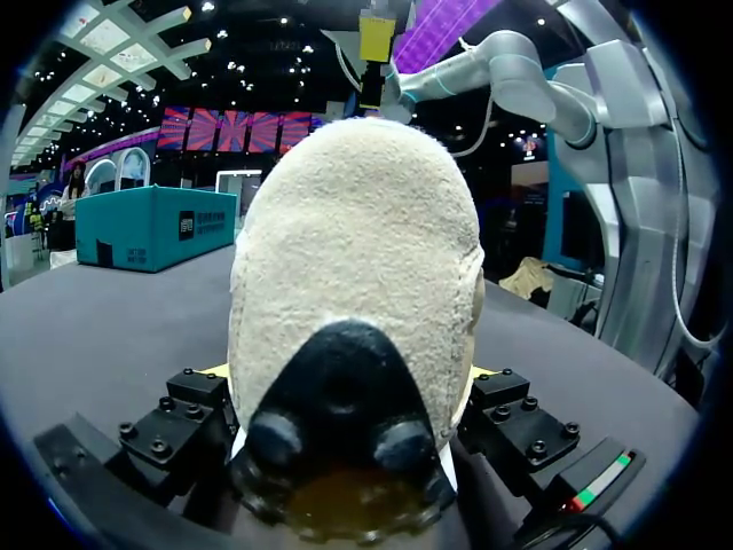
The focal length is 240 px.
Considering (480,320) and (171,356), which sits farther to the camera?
(480,320)

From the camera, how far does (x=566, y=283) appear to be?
0.81 meters

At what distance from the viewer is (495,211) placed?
4136 mm

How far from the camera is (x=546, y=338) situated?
204 mm

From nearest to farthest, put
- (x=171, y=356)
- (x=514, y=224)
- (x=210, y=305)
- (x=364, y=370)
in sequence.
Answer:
(x=364, y=370)
(x=171, y=356)
(x=210, y=305)
(x=514, y=224)

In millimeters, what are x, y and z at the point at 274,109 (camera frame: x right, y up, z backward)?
(-1878, 3667, -4234)

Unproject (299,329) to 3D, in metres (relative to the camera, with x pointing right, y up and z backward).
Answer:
(-0.012, -0.011, -0.047)

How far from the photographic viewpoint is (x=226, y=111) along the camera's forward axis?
382.6 centimetres

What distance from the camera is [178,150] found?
3.70 metres

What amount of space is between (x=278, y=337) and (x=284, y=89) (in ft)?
19.34

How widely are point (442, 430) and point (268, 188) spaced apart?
0.234 feet

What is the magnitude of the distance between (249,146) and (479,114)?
16.680ft

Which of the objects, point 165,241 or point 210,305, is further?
point 165,241

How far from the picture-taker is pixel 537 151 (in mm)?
3059

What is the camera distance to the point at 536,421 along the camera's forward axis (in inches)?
1.84

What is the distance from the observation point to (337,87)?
4.20 m

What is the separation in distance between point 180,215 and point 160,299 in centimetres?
21.6

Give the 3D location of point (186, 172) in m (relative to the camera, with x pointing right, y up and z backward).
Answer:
(-3.811, 2.254, -3.995)

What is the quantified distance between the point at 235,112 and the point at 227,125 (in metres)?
0.34

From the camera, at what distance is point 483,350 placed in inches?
7.36

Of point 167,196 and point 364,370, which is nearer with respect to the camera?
point 364,370

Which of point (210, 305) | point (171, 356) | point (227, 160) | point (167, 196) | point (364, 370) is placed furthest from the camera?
point (227, 160)

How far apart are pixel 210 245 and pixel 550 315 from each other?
0.67m
